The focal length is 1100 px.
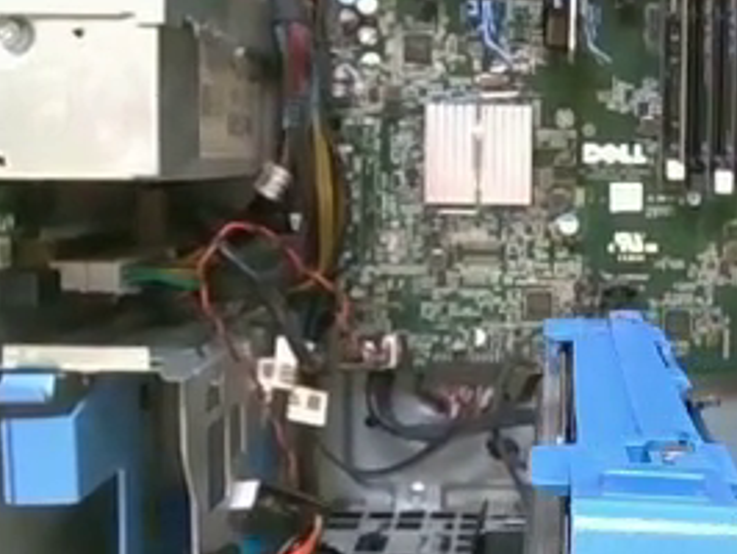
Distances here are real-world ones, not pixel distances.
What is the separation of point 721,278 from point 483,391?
0.113 metres

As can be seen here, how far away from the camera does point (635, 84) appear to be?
0.445 metres

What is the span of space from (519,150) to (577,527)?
352mm

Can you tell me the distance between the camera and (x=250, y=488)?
406mm

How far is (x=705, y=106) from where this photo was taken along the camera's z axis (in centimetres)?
44.0

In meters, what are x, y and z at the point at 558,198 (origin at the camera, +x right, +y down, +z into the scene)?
(0.080, -0.033, 0.455)

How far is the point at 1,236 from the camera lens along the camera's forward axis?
1.191 ft

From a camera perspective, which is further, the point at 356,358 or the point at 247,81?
the point at 356,358

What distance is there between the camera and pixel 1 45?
329mm

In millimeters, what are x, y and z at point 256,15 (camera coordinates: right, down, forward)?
(-41, -98, 417)

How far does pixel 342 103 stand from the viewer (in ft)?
1.524

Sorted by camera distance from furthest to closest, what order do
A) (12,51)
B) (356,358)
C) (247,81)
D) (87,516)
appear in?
1. (356,358)
2. (87,516)
3. (247,81)
4. (12,51)

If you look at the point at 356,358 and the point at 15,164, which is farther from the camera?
the point at 356,358

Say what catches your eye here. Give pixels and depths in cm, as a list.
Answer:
- motherboard [699, 37]: 43.8 cm

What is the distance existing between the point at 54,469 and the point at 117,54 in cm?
12.6

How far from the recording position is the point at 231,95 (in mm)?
396

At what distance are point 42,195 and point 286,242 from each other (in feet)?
0.280

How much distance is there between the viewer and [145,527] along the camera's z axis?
1.330 feet
